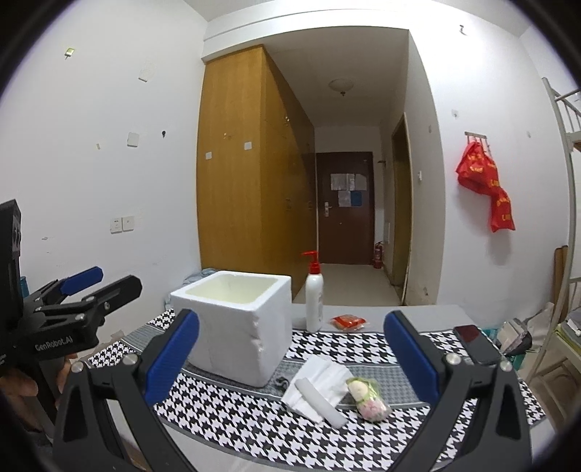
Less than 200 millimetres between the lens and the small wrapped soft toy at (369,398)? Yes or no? No.
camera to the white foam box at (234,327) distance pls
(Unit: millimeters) 315 millimetres.
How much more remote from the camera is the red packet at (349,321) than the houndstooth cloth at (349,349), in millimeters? 79 millimetres.
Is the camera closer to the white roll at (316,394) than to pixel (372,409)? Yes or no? No.
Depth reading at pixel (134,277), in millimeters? 138 millimetres.
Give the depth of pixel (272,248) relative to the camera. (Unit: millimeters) 1845 millimetres.
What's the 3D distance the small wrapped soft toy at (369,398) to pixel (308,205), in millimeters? 3154 millimetres.
